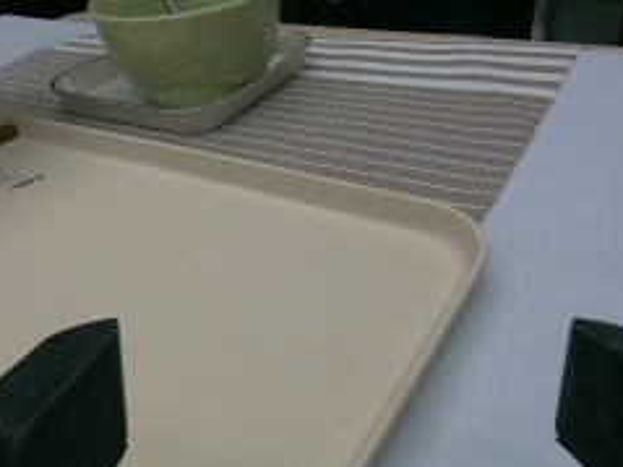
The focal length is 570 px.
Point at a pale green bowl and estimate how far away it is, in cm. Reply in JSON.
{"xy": [188, 56], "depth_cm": 32.5}
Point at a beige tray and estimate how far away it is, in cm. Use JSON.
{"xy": [280, 280], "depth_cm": 23.0}
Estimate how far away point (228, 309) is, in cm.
21.9
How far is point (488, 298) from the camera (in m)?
0.212
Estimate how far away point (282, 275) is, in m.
0.232
